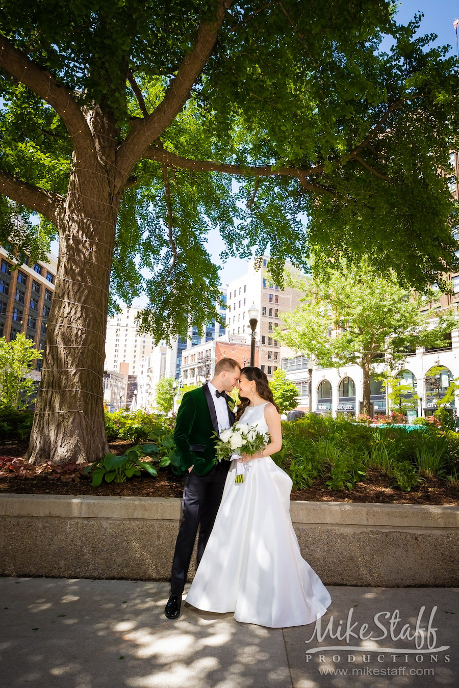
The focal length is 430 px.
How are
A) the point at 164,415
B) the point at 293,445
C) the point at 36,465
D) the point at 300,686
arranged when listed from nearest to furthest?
1. the point at 300,686
2. the point at 36,465
3. the point at 293,445
4. the point at 164,415

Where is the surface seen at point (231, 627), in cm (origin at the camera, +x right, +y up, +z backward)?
(2, -244, -371)

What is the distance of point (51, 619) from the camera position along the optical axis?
370 cm

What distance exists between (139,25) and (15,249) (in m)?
8.09

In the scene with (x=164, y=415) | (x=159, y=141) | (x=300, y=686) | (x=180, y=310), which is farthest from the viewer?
(x=164, y=415)

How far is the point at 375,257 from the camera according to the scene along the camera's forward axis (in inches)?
418

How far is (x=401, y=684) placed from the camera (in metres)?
2.97

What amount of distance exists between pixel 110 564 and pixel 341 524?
264 centimetres

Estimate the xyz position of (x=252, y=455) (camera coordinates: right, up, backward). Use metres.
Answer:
(0.22, -1.07, -4.15)

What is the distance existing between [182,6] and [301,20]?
5.71 ft

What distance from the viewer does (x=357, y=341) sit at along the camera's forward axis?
29297 mm

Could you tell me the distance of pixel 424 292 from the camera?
9781 millimetres

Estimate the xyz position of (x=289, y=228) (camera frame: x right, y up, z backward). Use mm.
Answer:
(1587, 3060, -11445)

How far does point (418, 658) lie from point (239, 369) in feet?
9.25

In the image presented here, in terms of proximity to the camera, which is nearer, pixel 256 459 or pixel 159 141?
pixel 256 459

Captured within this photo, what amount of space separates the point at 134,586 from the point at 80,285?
13.6ft

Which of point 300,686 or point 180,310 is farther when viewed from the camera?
point 180,310

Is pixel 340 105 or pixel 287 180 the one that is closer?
pixel 340 105

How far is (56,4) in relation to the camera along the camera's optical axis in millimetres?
5480

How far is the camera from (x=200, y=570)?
409cm

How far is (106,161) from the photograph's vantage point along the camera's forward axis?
7.04 metres

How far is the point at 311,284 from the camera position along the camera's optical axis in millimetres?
31000

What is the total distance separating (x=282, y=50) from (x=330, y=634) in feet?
22.6
